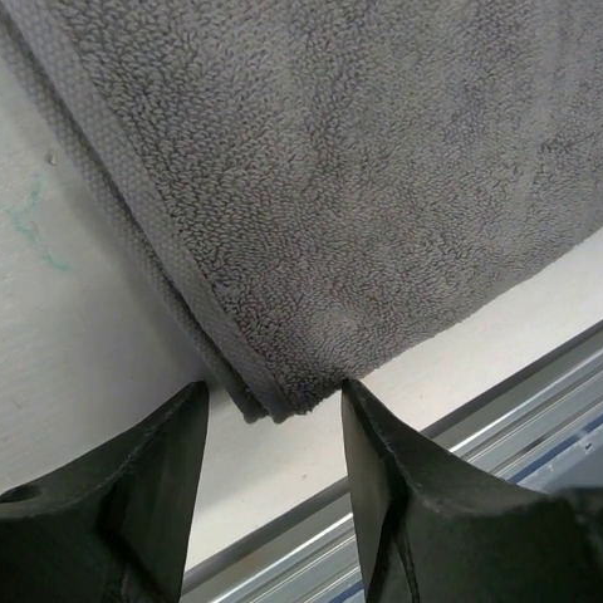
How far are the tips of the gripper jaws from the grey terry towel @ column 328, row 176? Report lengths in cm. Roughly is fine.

7 cm

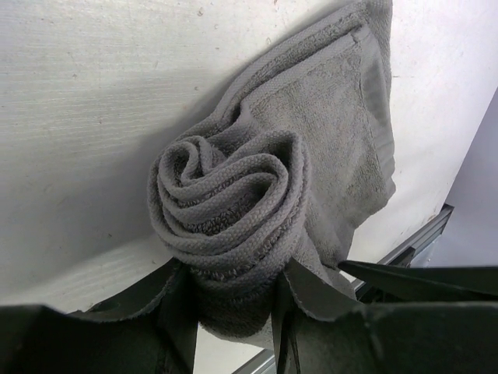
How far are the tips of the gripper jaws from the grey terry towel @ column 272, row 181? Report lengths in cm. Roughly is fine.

5 cm

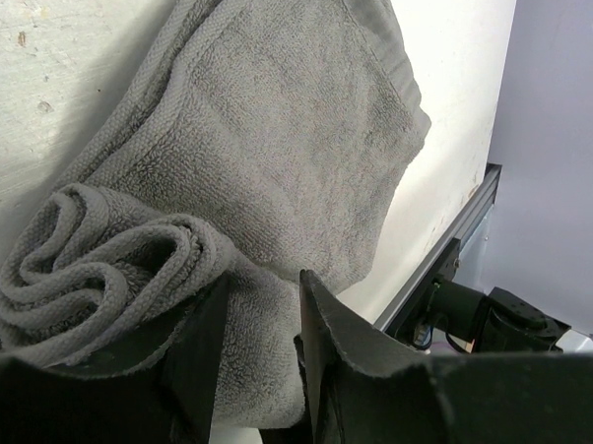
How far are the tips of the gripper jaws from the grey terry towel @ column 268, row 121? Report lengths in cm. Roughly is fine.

6 cm

